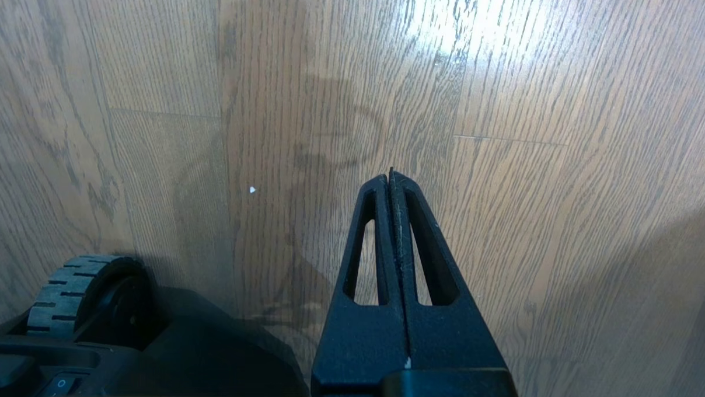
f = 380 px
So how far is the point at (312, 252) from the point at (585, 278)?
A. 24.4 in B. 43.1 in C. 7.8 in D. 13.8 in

D

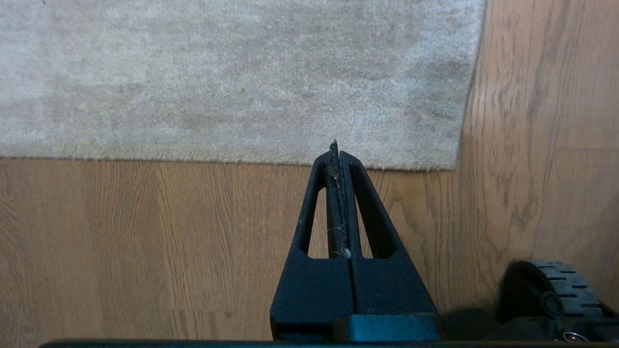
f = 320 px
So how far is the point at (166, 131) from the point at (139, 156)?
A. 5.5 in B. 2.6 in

B

